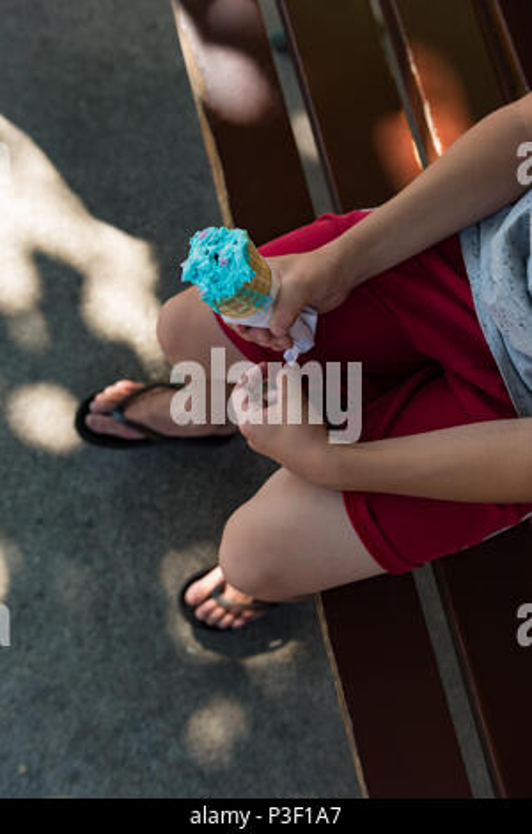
[request] What does the black flip flop at (135, 424) measure lengthwise in centimetres? Tell me briefly.
[reply] My estimate is 20.0 cm.
[request] 3.8 cm of clearance, enough for the black flip flop at (135, 424)? (Y/N)
[reply] N
